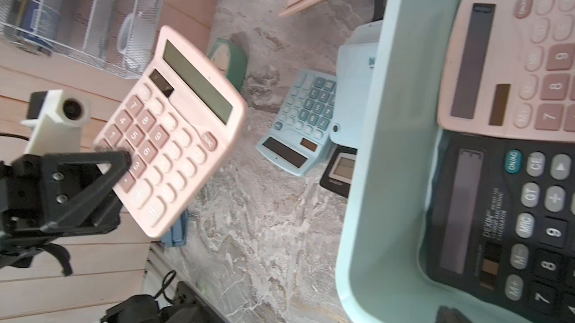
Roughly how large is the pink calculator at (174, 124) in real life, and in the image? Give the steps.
Real span ≈ 14.3 cm
Edge pixels: (125, 207), (211, 63)
Span in the image = sqrt((211 - 125)^2 + (207 - 63)^2) = 168 px
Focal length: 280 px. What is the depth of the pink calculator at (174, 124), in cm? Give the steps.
Depth = focal length * real span / span in the image = 280 * 14.3 / 168 = 23.8 cm
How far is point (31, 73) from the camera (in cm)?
57.5
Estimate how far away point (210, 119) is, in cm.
24.1
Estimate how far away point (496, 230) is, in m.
0.216
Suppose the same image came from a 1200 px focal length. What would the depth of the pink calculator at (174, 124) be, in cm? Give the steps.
Depth = focal length * real span / span in the image = 1200 * 14.3 / 168 = 102.1 cm
